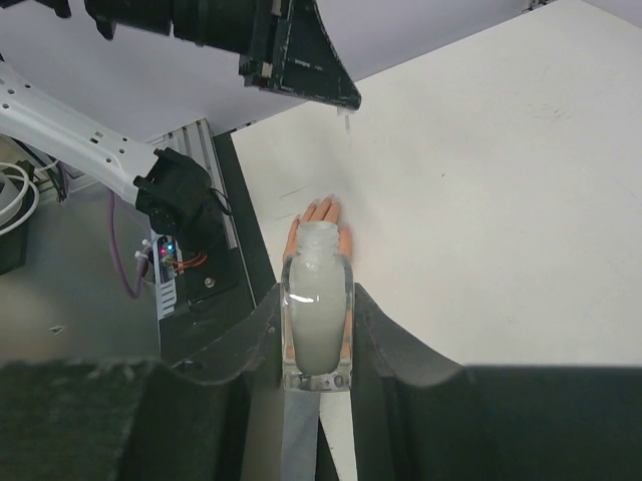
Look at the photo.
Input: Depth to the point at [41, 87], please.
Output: 25.2 inches.
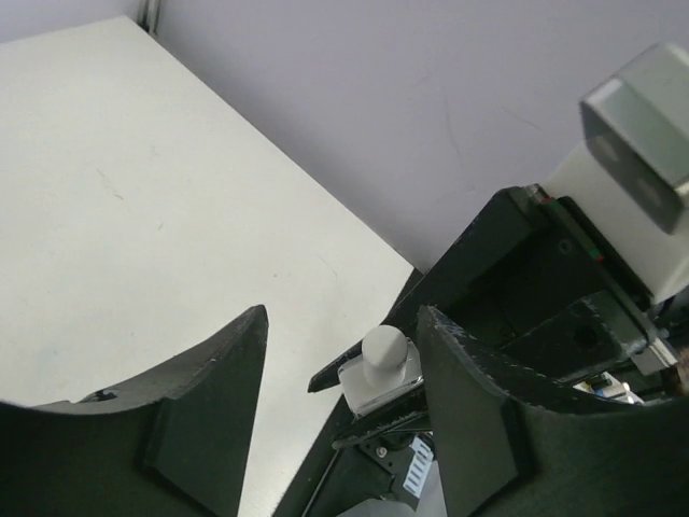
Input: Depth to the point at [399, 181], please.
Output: 30.4 inches.
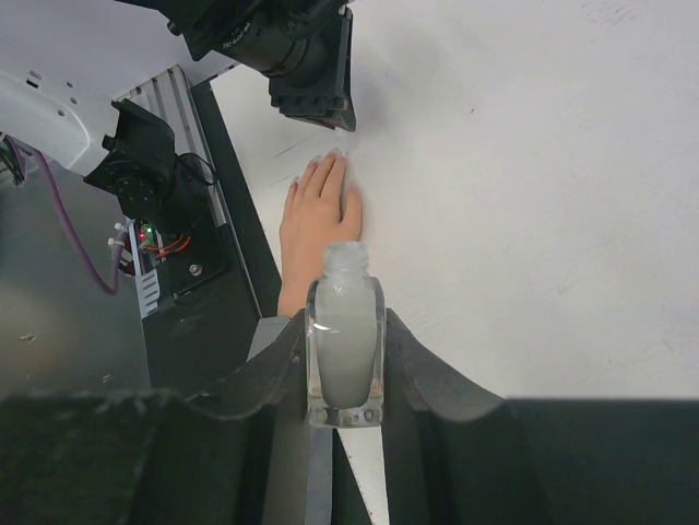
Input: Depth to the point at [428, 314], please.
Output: 15.5 inches.
